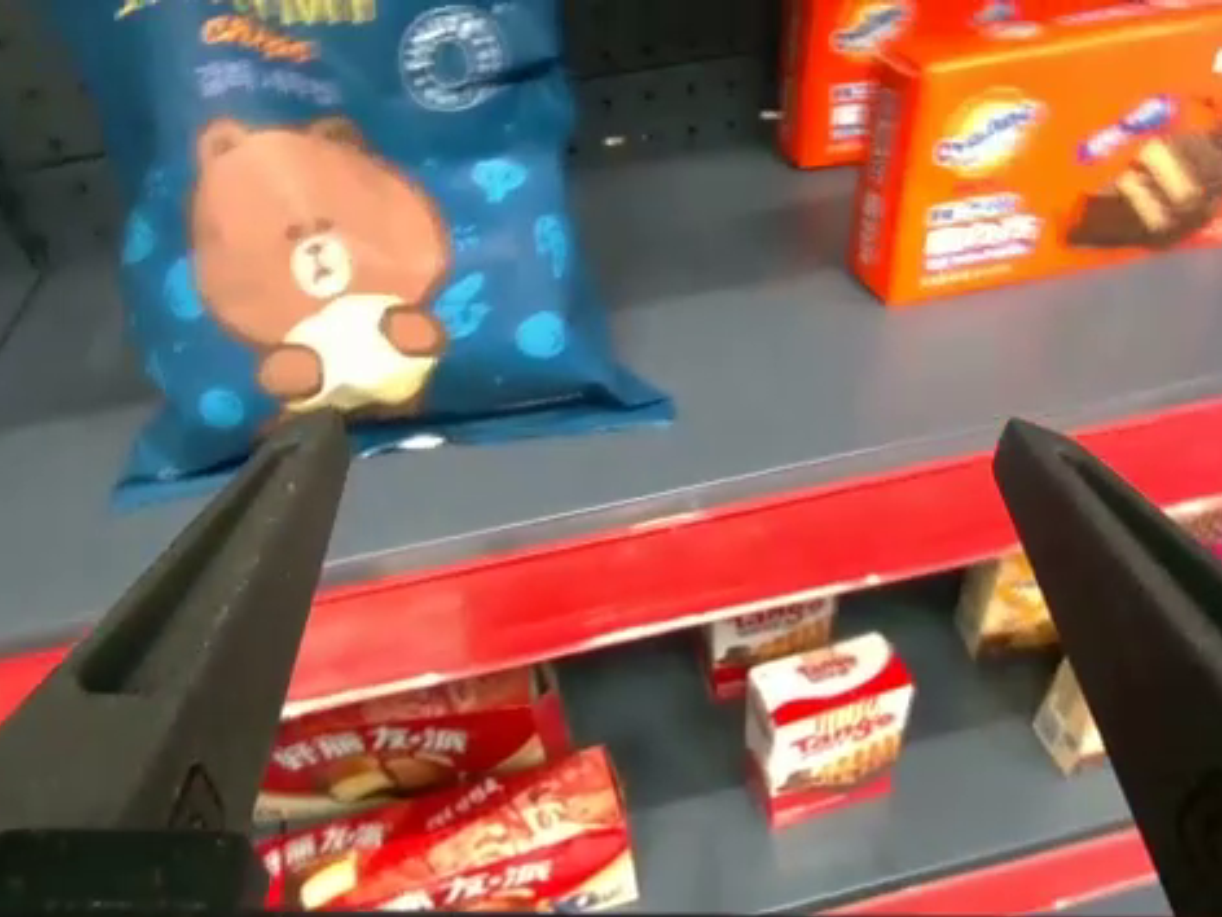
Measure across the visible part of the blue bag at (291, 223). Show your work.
Physical span ≈ 14.1 cm
Opposite edges: (121, 247), (565, 185)
Apparent span = √((565 - 121)² + (247 - 185)²) = 448 px
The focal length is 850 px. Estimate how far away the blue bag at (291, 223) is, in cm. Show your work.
Distance = focal length · physical span / apparent span = 850 · 14.1 / 448 = 26.8 cm
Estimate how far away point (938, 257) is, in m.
0.335
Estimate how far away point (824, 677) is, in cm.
51.7
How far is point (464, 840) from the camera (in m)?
0.478
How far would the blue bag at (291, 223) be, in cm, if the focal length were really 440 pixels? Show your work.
Distance = focal length · physical span / apparent span = 440 · 14.1 / 448 = 13.8 cm
